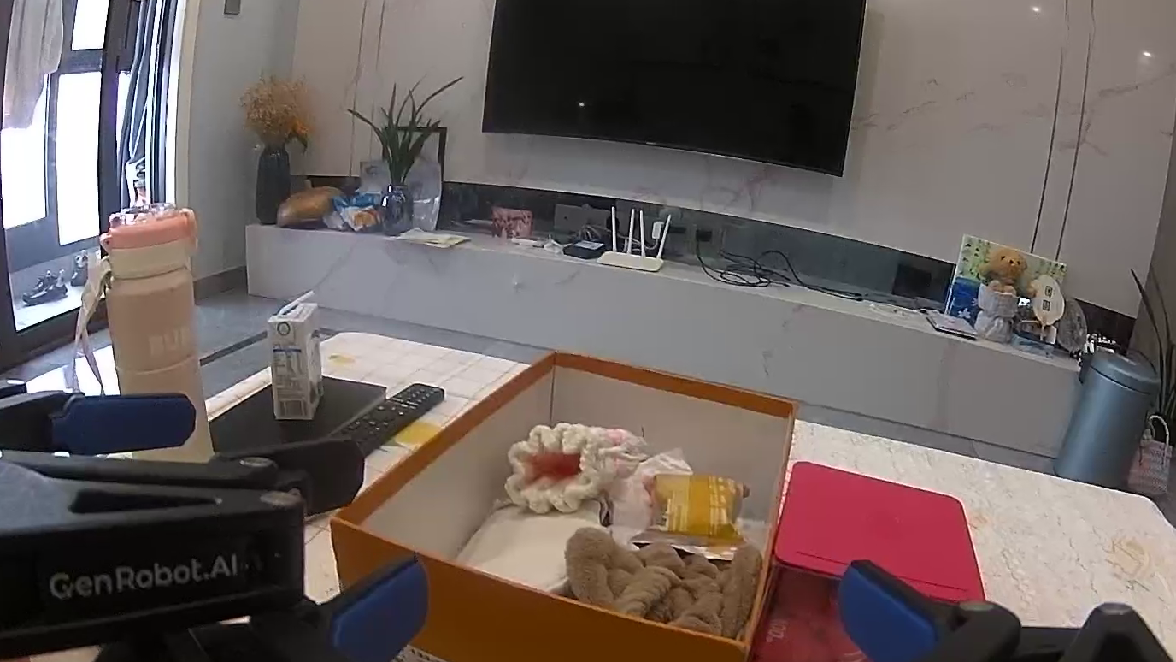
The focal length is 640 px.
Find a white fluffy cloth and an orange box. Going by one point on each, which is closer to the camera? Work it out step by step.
White fluffy cloth: pixel (610, 454), depth ≈ 41.8 cm
Orange box: pixel (506, 655), depth ≈ 28.4 cm
Compare the depths: 28.4 < 41.8
Closer: orange box
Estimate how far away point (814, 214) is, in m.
1.958
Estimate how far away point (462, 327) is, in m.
2.150
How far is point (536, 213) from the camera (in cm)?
220.5
